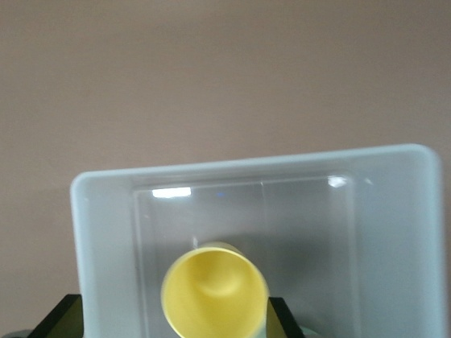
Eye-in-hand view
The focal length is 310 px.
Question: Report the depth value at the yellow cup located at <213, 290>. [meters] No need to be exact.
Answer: 0.30 meters

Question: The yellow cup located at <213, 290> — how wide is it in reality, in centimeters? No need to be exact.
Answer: 8 centimeters

